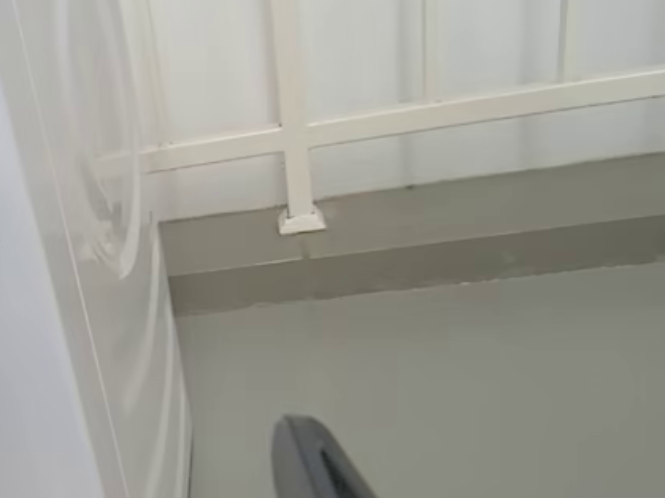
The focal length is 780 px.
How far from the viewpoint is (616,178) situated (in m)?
1.293

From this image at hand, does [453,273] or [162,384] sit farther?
[453,273]

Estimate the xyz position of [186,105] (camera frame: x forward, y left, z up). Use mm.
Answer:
(1178, 217, 217)

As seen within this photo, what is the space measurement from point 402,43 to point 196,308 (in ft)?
1.556

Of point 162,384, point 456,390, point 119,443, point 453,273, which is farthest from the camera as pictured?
point 453,273

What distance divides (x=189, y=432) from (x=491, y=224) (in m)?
0.565

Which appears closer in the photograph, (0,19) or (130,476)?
(0,19)

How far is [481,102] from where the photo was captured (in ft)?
3.970

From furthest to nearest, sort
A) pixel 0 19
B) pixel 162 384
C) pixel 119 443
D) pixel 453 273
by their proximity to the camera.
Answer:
pixel 453 273 > pixel 162 384 > pixel 119 443 > pixel 0 19

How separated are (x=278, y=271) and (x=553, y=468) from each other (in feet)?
1.508

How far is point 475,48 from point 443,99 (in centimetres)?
8.1

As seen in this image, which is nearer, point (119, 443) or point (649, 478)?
point (119, 443)

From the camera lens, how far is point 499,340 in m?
1.000

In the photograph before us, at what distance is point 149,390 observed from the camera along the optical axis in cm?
58.4

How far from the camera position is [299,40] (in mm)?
1066

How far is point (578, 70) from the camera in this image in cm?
128.0

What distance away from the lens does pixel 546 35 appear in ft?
4.065

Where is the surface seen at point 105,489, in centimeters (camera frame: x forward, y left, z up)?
(42.5, 12.6, -13.8)

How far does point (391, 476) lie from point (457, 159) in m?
0.654

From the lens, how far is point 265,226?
3.980 feet

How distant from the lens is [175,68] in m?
1.153

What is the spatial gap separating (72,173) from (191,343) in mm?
646

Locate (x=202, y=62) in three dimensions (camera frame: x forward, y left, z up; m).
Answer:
(1.157, 0.189, 0.274)
